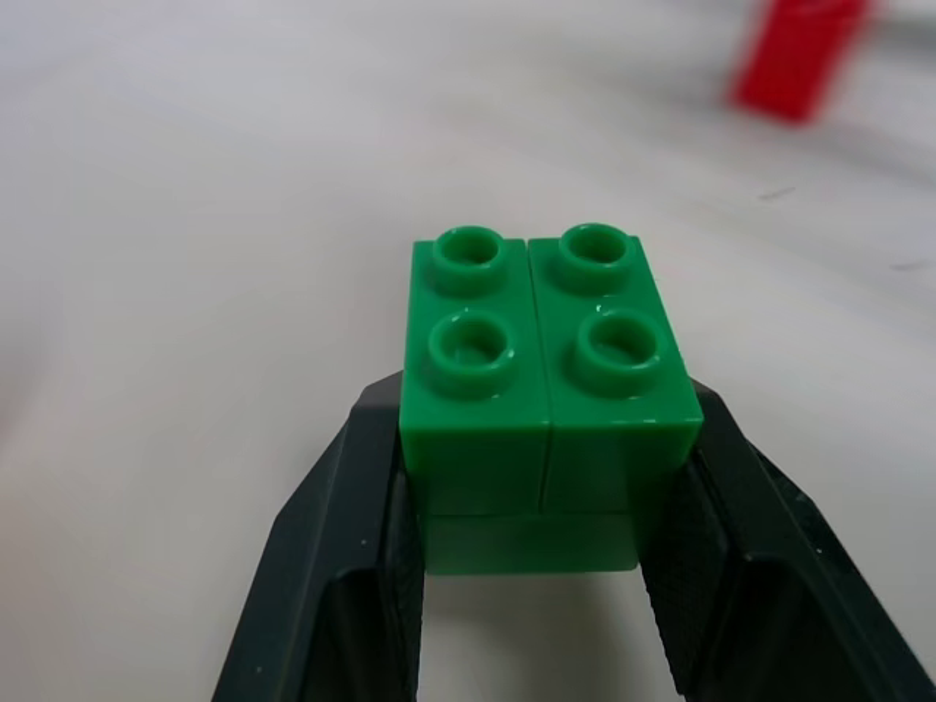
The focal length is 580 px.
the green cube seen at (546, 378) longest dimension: 5.0 centimetres
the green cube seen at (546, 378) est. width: 3.4 centimetres
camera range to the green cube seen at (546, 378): 6.9 centimetres
